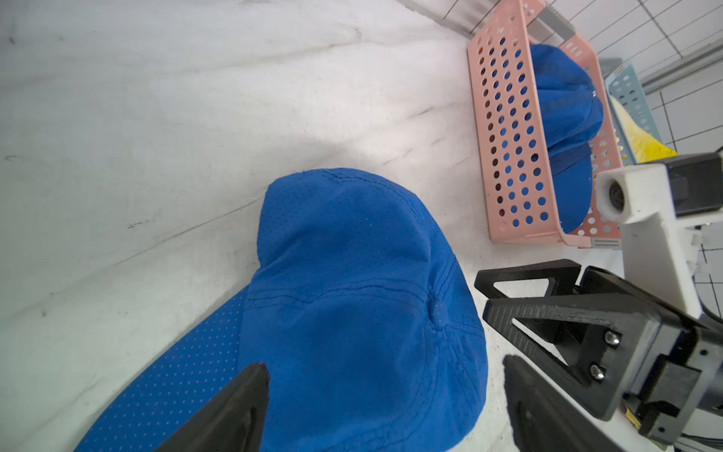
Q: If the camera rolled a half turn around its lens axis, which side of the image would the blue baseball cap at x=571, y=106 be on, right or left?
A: left
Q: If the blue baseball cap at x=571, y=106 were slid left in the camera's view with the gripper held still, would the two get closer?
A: yes
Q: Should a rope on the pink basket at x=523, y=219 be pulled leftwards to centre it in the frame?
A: yes
